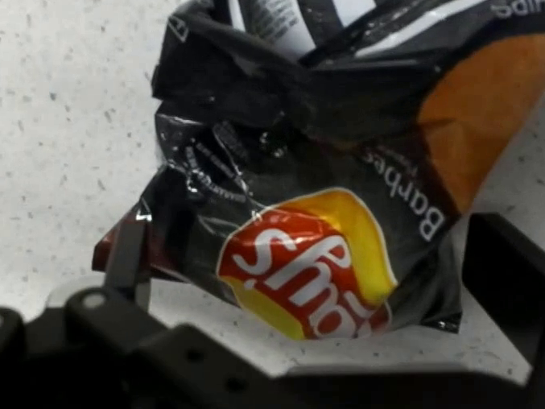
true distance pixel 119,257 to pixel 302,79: 5.9 centimetres.
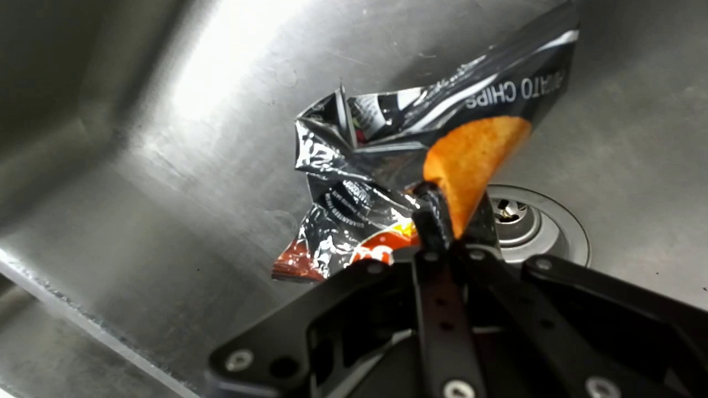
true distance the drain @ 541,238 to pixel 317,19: 21.9 centimetres.
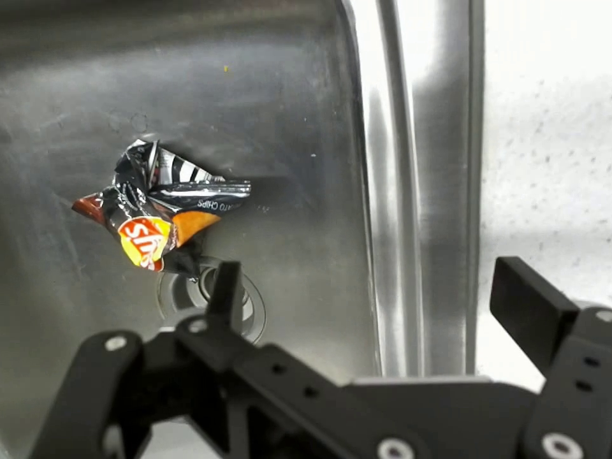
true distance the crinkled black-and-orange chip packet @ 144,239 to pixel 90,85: 13.3 centimetres.
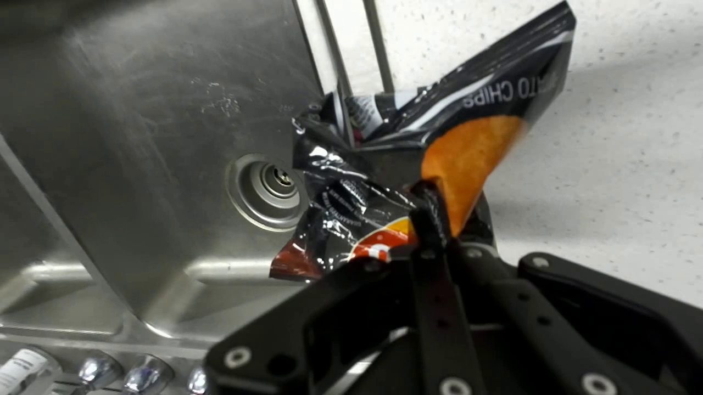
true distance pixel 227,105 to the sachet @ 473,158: 39.0 centimetres.
